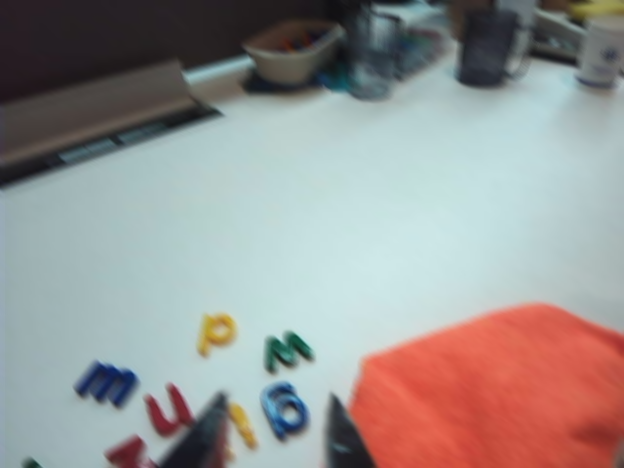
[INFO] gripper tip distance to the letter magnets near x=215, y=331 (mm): 236
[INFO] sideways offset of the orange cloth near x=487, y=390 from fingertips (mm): 106 right
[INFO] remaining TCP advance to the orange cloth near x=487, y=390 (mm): 120
